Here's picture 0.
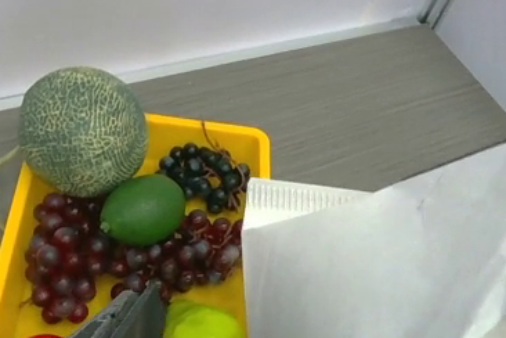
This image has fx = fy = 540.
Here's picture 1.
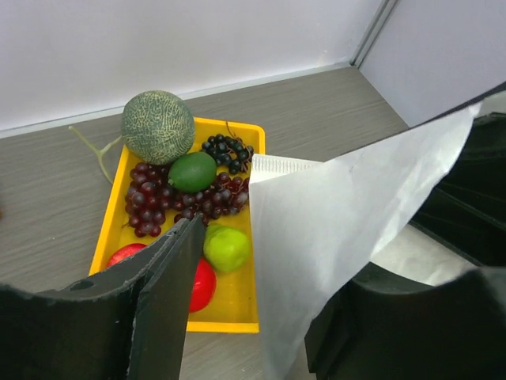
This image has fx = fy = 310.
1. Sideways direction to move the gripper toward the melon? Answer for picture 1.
Left
